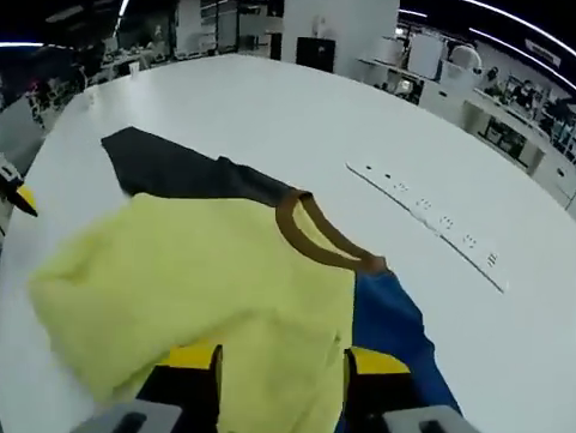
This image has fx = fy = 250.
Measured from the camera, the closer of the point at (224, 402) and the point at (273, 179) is the point at (224, 402).
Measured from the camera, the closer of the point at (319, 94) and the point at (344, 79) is the point at (319, 94).
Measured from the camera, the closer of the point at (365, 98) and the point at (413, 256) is the point at (413, 256).
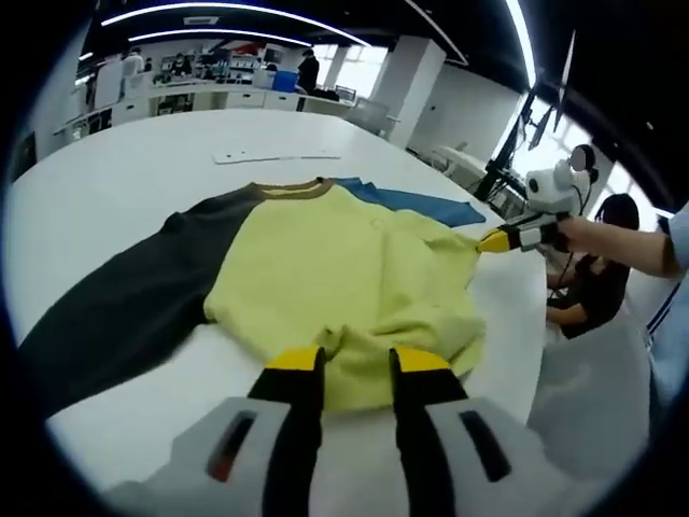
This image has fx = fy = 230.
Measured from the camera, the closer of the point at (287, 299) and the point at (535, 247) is the point at (287, 299).
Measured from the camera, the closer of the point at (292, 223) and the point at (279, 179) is the point at (292, 223).
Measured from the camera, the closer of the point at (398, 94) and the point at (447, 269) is the point at (447, 269).
